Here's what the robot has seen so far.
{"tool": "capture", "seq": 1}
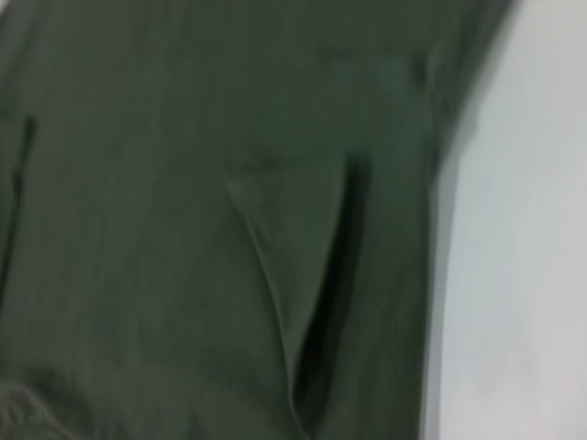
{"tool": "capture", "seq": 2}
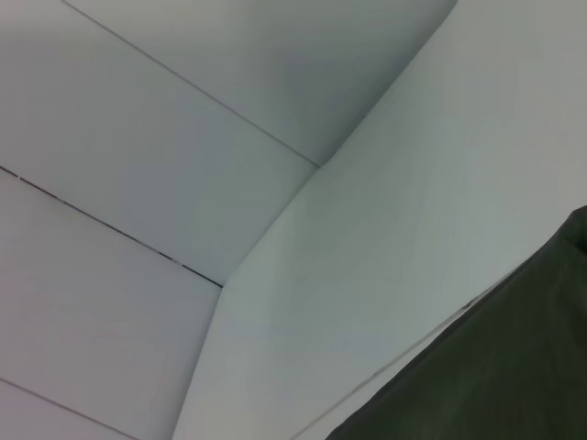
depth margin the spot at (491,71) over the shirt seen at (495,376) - 28 cm
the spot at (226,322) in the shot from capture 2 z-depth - 111 cm
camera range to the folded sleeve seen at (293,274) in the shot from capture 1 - 31 cm
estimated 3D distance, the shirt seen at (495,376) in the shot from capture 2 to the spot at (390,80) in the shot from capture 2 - 71 cm
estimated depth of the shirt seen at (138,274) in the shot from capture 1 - 37 cm
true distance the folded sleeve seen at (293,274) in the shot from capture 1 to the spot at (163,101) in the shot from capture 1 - 18 cm
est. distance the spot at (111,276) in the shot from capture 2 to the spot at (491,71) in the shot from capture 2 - 85 cm
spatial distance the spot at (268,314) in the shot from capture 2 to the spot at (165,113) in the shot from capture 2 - 42 cm
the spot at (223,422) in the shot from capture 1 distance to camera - 31 cm
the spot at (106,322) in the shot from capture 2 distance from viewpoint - 111 cm
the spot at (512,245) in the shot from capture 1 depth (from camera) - 26 cm
